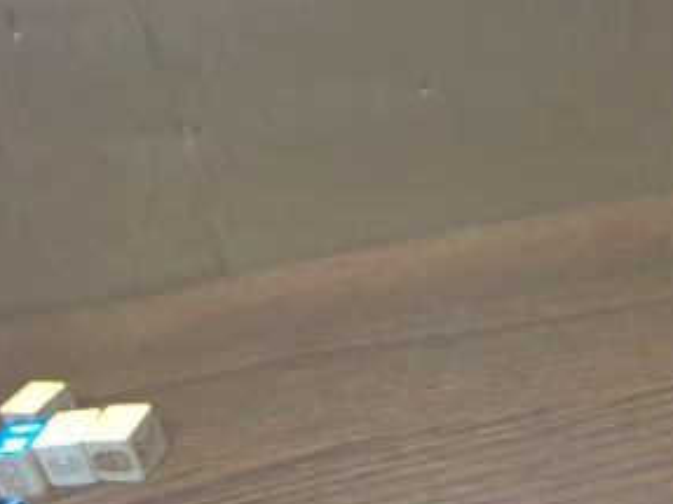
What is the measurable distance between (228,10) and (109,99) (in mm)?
119

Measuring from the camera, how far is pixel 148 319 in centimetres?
62.0

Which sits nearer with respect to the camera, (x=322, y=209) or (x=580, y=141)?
(x=580, y=141)

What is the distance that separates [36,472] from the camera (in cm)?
43.7

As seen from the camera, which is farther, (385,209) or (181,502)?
(385,209)

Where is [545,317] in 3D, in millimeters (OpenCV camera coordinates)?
(134, 42, 475)

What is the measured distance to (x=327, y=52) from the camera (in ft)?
1.894

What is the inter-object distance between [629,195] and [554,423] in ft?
0.954

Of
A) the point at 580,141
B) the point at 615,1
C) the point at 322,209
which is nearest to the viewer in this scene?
the point at 615,1

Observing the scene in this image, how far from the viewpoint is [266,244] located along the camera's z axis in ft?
2.123

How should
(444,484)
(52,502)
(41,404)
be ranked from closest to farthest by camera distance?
(444,484)
(52,502)
(41,404)

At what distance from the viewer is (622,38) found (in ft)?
1.817

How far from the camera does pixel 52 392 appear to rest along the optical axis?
0.481 metres

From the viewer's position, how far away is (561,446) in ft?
1.195

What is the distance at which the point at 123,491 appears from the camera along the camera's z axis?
1.398 ft

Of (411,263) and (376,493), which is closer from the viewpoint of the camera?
(376,493)

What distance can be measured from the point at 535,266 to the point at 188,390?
25.5 cm

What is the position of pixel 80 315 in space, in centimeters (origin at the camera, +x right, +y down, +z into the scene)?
(-21.5, 5.4, 66.4)

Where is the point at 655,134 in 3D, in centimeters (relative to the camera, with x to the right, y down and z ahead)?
(25.3, -9.3, 58.3)

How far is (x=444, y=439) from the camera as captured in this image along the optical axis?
39.3 centimetres

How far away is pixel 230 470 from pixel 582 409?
191 millimetres

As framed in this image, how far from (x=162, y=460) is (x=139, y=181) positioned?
267 millimetres

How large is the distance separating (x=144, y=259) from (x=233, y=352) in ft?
0.554
